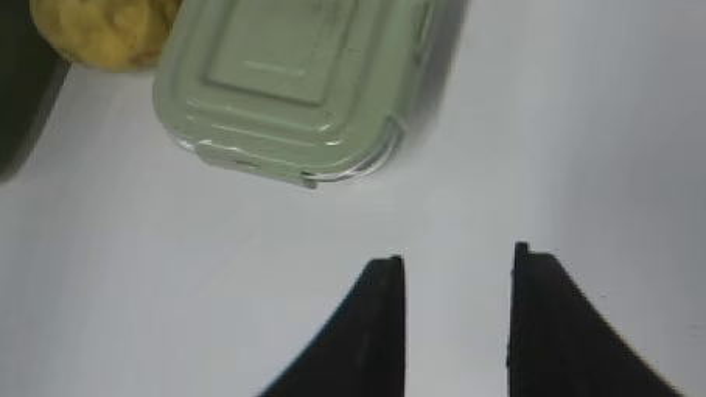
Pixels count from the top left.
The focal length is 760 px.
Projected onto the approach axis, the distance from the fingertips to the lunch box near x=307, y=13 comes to 20.6 cm.
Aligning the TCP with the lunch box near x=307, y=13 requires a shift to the left.
